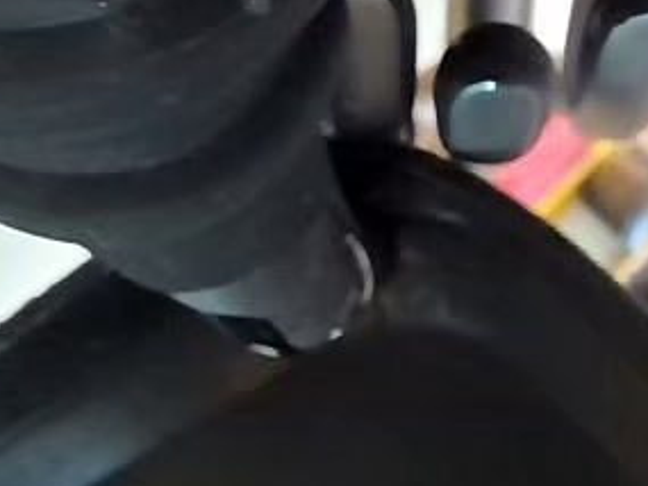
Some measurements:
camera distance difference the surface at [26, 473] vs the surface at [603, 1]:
2.0 inches
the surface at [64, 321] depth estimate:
5.3 inches
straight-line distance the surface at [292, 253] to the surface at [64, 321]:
2.6 inches
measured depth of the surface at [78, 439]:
5.7 inches
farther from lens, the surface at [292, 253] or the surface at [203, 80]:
The surface at [292, 253]
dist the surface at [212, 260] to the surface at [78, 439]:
3.2 inches
